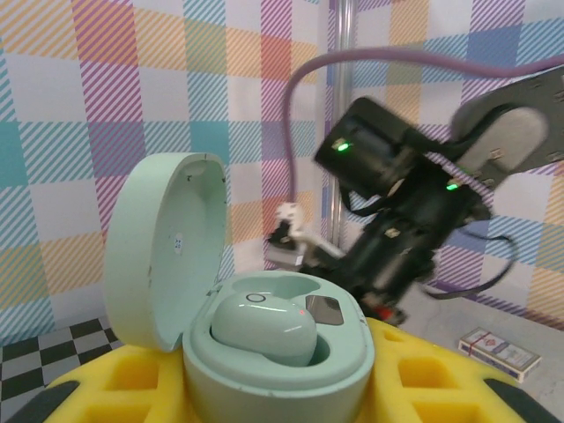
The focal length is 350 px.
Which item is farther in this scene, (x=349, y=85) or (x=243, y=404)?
(x=349, y=85)

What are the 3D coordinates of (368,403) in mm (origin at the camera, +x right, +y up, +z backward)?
(17, -35, -63)

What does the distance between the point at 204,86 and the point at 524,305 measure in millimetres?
762

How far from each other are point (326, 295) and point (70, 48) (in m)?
0.576

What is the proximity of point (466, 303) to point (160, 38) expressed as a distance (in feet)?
2.441

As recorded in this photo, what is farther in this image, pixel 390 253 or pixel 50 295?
pixel 50 295

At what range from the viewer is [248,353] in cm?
6.1

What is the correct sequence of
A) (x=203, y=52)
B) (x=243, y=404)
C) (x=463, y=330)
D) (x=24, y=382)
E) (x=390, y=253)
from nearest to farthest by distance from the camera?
(x=243, y=404), (x=390, y=253), (x=24, y=382), (x=463, y=330), (x=203, y=52)

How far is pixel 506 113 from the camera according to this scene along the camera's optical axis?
21.5 cm

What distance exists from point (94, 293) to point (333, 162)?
50.0 cm

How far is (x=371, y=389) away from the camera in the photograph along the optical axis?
0.062 meters

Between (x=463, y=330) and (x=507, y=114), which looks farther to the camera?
(x=463, y=330)

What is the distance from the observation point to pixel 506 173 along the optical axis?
0.226 m

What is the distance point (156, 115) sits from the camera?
1.971 ft

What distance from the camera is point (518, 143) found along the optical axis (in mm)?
217

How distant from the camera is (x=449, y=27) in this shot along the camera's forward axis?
706 mm

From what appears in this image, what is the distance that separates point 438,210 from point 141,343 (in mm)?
242

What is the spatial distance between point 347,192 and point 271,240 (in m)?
0.079

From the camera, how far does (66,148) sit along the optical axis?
517mm

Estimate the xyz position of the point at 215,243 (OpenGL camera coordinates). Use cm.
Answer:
(-1.8, -0.9, -10.0)

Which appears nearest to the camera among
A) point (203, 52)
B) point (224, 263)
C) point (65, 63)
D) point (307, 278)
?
point (307, 278)

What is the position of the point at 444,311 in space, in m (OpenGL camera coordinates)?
(0.313, -0.185, -0.641)

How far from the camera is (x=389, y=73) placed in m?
0.814
